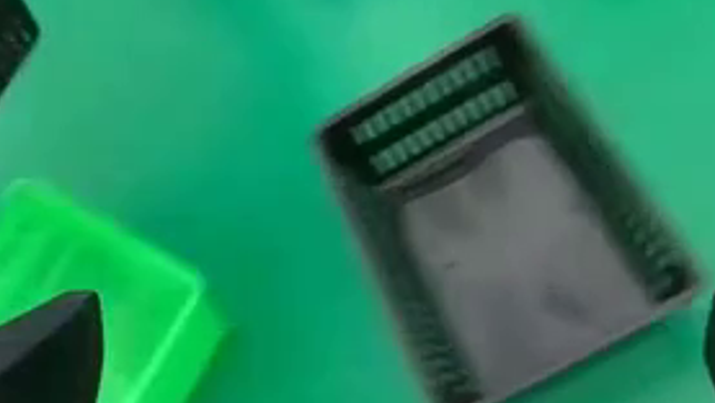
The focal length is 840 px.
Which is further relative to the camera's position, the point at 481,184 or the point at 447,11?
the point at 447,11

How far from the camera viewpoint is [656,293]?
34.8 centimetres

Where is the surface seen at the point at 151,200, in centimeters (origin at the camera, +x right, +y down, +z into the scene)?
(-12.1, -0.1, 48.5)

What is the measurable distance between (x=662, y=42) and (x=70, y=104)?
0.36m

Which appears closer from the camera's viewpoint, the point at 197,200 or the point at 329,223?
the point at 329,223

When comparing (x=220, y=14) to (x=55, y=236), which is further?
(x=220, y=14)

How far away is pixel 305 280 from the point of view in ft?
1.39

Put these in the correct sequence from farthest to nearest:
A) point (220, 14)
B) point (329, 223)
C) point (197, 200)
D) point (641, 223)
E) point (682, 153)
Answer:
point (220, 14) → point (197, 200) → point (329, 223) → point (682, 153) → point (641, 223)

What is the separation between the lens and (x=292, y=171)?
17.96 inches

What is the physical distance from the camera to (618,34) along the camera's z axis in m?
0.42

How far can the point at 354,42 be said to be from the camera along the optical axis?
0.48 metres

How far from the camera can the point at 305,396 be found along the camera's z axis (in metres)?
0.40

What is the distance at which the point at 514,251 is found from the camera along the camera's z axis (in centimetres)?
38.5

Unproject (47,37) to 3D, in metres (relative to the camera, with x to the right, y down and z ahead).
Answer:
(-0.222, -0.117, 0.586)

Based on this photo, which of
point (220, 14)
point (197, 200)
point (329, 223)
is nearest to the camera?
point (329, 223)

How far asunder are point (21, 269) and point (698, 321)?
350mm

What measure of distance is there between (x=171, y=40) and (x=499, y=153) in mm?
243

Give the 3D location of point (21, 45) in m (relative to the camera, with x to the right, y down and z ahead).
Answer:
(-0.170, -0.079, 0.413)

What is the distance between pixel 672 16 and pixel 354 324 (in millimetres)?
215

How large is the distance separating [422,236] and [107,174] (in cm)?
21.3

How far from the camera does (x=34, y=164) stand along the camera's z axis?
21.09 inches

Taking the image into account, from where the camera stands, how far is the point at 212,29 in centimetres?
52.6

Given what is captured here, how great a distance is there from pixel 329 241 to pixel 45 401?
13.44 inches
